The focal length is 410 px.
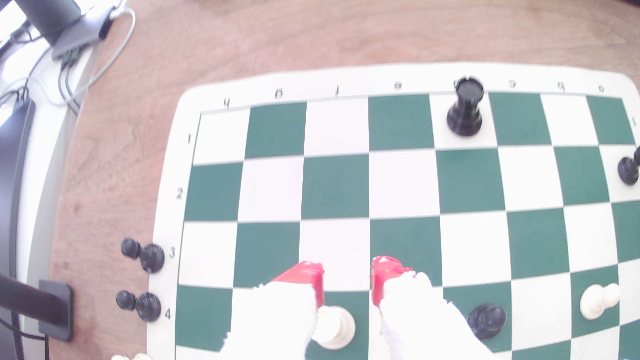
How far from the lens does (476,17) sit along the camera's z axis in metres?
0.262

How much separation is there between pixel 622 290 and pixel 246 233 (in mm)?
226

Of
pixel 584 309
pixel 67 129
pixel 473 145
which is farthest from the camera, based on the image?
pixel 67 129

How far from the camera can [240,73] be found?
0.272 m

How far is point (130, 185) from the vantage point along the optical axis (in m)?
0.255

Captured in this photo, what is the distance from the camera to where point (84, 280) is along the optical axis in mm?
233

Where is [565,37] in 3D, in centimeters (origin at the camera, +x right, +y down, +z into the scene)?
(17.6, -11.6, 24.6)

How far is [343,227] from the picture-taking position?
0.718 feet

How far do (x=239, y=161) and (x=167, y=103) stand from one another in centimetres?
8.6

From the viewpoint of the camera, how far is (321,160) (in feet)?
0.773

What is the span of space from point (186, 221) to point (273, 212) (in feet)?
0.187

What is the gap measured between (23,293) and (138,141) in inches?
6.00

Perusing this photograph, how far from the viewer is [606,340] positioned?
0.539 feet

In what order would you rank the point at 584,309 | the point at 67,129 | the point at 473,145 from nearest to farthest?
1. the point at 584,309
2. the point at 473,145
3. the point at 67,129

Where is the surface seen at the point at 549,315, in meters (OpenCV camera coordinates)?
(0.113, 0.067, 0.180)

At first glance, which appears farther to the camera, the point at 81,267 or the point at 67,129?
the point at 67,129

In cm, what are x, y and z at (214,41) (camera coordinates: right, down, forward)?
(-9.6, -11.6, 29.3)

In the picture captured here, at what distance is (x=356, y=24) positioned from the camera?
27.4 centimetres

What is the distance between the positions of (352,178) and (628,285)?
0.604 feet

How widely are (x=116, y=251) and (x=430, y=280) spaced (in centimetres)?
20.0

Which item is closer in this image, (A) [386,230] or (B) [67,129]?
(A) [386,230]

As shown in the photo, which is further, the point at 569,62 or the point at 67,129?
the point at 67,129

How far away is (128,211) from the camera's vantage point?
0.812ft
